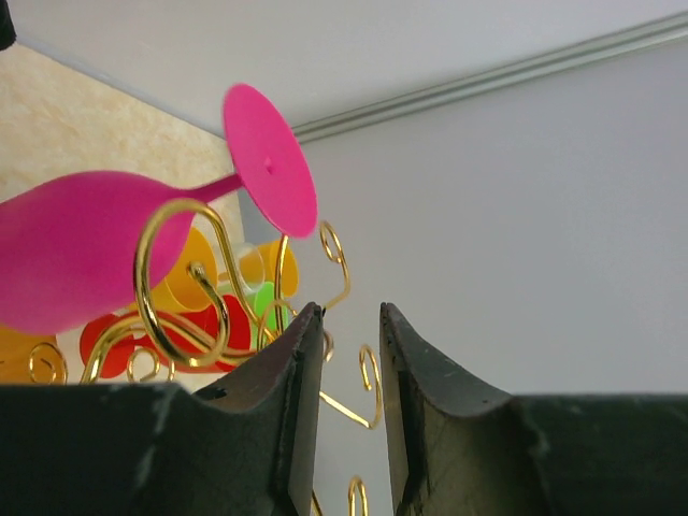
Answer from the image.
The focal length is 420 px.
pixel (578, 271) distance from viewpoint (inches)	27
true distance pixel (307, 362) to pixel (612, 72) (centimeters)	81
